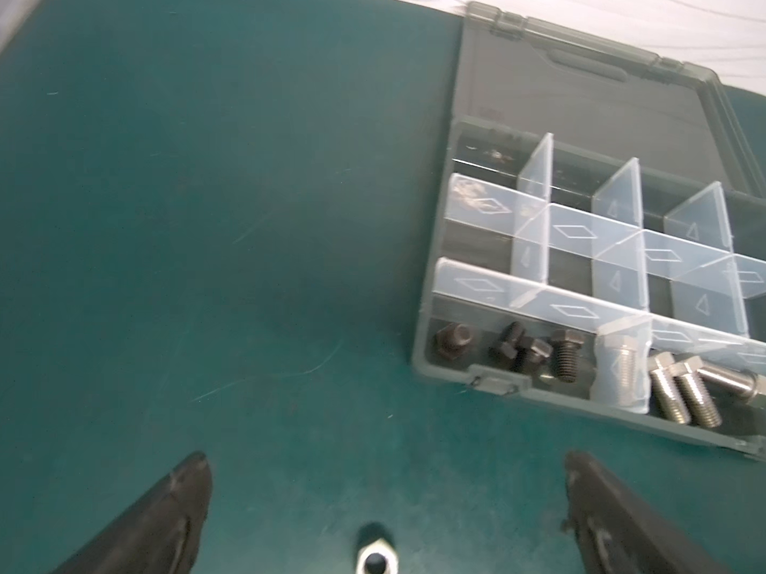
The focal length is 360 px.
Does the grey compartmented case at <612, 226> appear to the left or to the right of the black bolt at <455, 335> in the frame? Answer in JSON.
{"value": "right"}

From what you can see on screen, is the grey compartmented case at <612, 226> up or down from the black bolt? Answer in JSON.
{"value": "up"}

